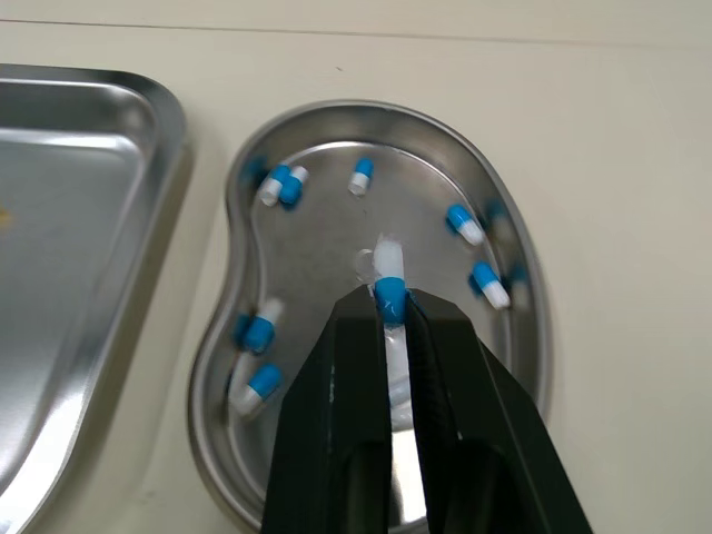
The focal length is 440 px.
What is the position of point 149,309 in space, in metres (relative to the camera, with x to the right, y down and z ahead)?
(-0.078, 0.016, 0.165)

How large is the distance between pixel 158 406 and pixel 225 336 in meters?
0.035

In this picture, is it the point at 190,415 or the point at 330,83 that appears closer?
the point at 190,415

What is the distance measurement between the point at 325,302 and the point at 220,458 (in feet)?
0.222

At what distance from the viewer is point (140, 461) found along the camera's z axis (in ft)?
0.451

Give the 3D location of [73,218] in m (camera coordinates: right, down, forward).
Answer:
(-0.125, -0.022, 0.191)

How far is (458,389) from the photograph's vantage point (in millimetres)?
64

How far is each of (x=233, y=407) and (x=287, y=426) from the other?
0.276 feet

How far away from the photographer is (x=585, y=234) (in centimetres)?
19.3

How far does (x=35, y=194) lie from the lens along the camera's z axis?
0.198m

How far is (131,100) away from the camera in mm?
201

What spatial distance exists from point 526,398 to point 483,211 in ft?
0.431

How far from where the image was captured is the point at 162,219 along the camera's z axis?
0.188 m

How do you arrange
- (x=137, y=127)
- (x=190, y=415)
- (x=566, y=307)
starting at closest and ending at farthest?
1. (x=190, y=415)
2. (x=566, y=307)
3. (x=137, y=127)

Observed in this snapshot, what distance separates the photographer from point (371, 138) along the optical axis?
206 millimetres

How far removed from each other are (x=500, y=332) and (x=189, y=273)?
0.404ft

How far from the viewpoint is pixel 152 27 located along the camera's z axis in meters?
0.267

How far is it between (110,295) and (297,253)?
0.070m

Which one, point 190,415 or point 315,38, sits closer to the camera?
point 190,415

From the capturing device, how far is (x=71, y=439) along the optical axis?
12.2cm

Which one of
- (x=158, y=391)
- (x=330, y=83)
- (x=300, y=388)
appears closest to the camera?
(x=300, y=388)

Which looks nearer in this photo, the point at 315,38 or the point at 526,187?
the point at 526,187

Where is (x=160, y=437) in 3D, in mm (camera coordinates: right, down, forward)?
(-64, 56, 142)
